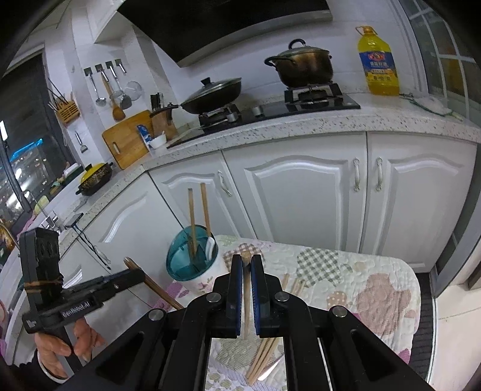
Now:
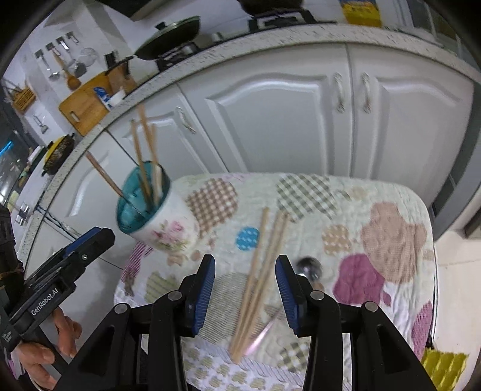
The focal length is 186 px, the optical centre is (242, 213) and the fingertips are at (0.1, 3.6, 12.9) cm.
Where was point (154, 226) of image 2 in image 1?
[202, 279]
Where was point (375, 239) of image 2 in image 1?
[366, 302]
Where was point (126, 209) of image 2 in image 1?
[174, 258]
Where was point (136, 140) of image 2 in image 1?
[191, 205]
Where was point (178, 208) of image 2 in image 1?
[221, 267]
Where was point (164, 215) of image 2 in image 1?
[211, 272]
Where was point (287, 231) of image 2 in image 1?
[301, 293]
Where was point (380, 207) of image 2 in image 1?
[375, 278]
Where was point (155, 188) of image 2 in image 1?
[208, 253]
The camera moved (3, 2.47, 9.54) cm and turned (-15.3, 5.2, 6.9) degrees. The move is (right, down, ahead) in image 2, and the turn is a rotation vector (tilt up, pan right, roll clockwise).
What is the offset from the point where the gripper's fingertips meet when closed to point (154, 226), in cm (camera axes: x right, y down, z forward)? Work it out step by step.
In image 1: (202, 279)
Lens distortion: too large to triangulate
Depth by eye ≈ 23.9 cm
Right of the camera ≈ -12.3 cm
Down from the camera ≈ 1.7 cm
Offset = (right, down, depth) - fingertips = (-12.3, 1.7, 23.9) - (0.1, 3.6, 12.9) = (-12.4, -1.9, 11.0) cm
Would closing now pinch that exact spot? no
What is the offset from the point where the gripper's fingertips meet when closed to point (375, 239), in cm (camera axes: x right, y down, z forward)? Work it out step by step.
In image 1: (366, 302)
Lens distortion: too large to triangulate
Depth by eye ≈ 21.4 cm
Right of the camera ≈ 19.0 cm
Down from the camera ≈ 3.7 cm
Offset = (right, down, depth) - fingertips = (19.0, 3.7, 21.4) - (0.1, 3.6, 12.9) = (18.9, 0.1, 8.5) cm
Would closing now pinch that exact spot? no
